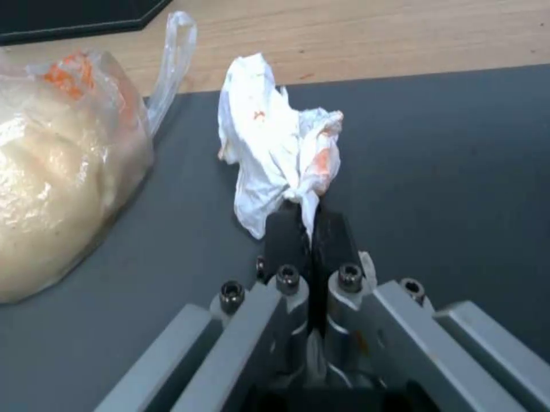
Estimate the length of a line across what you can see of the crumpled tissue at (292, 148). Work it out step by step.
Physical span ≈ 6.0 cm
Edge pixels: (220, 144), (339, 152)
Span in pixels = √((339 − 220)² + (152 − 144)²) = 119 px
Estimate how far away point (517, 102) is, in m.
0.161
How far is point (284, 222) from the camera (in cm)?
11.1
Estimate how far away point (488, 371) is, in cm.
6.4
